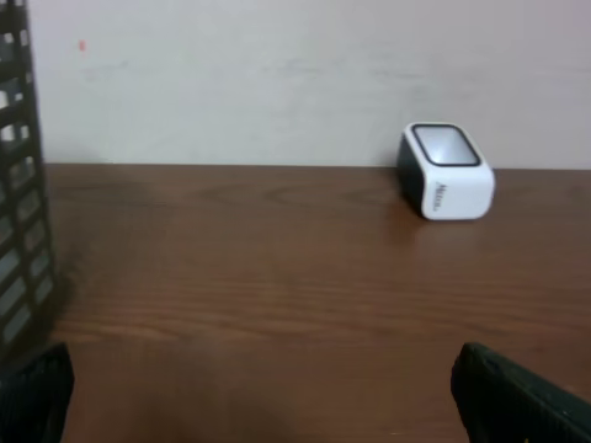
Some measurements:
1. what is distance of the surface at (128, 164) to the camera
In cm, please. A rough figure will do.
Approx. 58 centimetres
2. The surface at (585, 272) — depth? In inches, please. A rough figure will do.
Approx. 17 inches
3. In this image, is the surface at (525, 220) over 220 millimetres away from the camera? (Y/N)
Y
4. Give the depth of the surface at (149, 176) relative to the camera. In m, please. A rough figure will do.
Approx. 0.55 metres
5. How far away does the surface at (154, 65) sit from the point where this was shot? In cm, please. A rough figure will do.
Approx. 52 centimetres
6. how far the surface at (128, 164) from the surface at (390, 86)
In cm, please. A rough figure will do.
Approx. 40 centimetres
